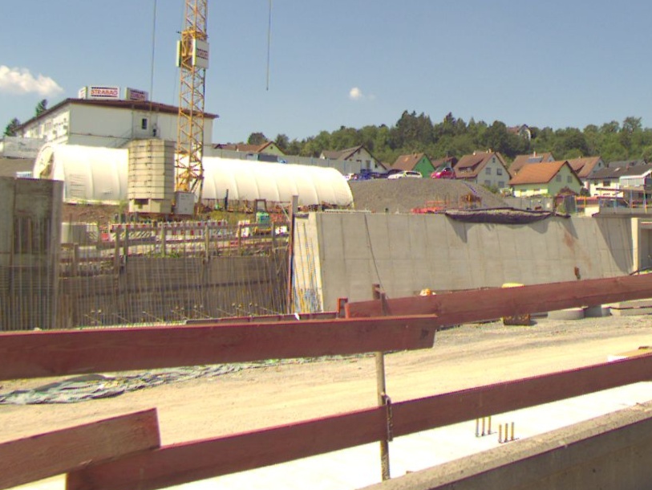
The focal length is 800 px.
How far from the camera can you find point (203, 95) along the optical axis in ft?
156

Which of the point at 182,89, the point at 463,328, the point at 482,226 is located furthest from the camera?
the point at 182,89

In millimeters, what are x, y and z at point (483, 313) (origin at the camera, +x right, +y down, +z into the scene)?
(5645, 2361, 28293)

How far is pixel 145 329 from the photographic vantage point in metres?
28.5

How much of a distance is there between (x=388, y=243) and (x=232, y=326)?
31.1ft

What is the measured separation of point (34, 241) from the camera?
28345 millimetres

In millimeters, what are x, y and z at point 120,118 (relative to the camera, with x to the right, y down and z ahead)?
(-20280, -12159, 80327)

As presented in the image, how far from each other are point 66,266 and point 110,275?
1.65 metres

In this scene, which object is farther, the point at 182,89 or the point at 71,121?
the point at 71,121

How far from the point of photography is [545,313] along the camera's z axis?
95.3 ft

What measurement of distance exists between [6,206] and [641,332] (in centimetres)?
2094

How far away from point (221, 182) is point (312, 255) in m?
33.7

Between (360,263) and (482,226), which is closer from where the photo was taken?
(360,263)

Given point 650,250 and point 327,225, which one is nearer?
point 327,225

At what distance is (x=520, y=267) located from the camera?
133 ft

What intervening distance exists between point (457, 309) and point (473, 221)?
8.71 meters

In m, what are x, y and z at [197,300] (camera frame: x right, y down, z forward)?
(-5.24, 2.16, 33.78)

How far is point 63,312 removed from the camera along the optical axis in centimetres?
2788

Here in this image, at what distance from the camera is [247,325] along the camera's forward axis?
29.1m

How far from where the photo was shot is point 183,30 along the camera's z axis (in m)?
47.2

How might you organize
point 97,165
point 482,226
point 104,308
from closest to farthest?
point 104,308
point 482,226
point 97,165

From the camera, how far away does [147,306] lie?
3249 cm

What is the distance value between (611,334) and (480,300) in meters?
9.61
